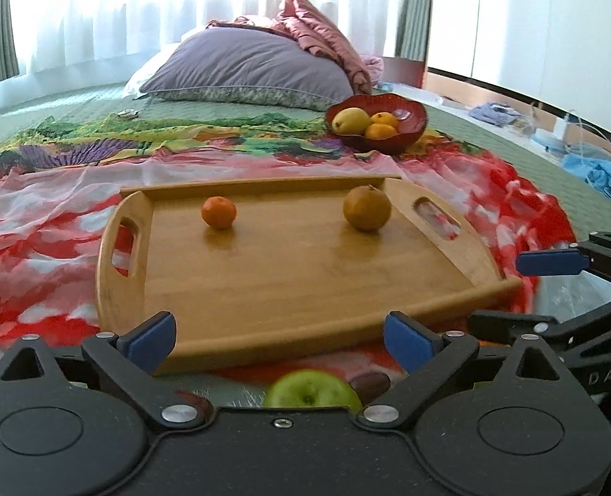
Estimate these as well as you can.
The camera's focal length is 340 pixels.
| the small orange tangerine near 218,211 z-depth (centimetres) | 32.7 |
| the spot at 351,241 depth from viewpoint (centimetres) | 34.6 |
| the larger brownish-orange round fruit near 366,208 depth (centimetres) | 34.5 |
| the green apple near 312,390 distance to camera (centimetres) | 16.3 |
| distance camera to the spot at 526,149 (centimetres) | 77.9 |
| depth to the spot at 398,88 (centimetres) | 154.4 |
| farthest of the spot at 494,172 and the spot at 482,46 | spot at 482,46 |
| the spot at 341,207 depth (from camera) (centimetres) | 40.5 |
